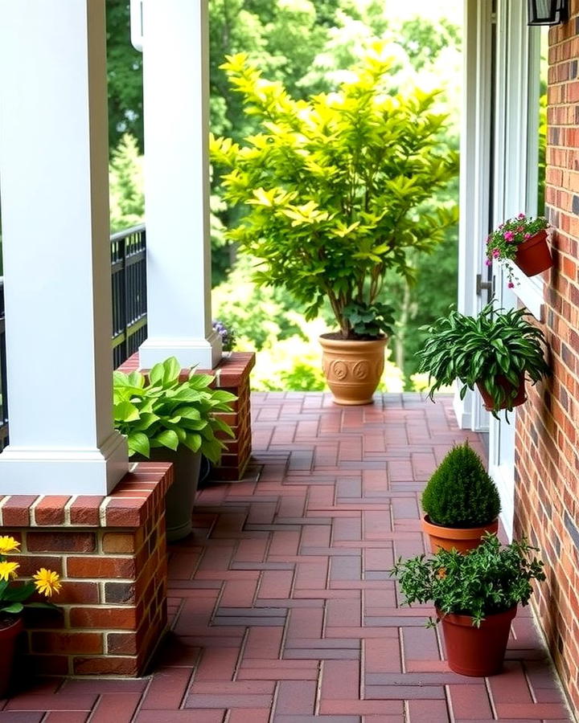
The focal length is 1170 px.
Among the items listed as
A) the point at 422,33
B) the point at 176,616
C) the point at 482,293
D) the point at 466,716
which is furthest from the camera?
the point at 422,33

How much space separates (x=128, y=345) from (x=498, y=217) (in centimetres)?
226

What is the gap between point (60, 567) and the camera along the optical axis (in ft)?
11.4

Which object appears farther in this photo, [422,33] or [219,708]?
[422,33]

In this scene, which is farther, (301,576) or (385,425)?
(385,425)

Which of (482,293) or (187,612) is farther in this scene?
(482,293)

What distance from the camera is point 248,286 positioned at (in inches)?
594

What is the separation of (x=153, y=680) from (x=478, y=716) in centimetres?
99

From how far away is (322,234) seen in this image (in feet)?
25.0

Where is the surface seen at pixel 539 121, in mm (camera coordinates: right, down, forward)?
(975, -934, 4559)

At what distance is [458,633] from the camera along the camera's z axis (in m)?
3.51

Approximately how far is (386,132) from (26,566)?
4.85 m

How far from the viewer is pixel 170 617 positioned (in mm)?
4098

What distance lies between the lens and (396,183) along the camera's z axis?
25.0ft

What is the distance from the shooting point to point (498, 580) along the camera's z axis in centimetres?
352

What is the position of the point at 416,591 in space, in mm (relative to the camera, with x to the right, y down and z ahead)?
(386, 702, 3570)

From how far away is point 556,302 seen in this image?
360 centimetres

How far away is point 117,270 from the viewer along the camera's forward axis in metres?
6.39

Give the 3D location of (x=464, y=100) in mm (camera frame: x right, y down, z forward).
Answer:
(1034, -1543, 6926)

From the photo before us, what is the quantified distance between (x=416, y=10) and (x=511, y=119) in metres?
10.0

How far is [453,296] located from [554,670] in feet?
40.1

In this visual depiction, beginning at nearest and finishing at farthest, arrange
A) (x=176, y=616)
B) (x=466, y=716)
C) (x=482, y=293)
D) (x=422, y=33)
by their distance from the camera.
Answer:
1. (x=466, y=716)
2. (x=176, y=616)
3. (x=482, y=293)
4. (x=422, y=33)

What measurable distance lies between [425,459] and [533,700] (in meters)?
2.91
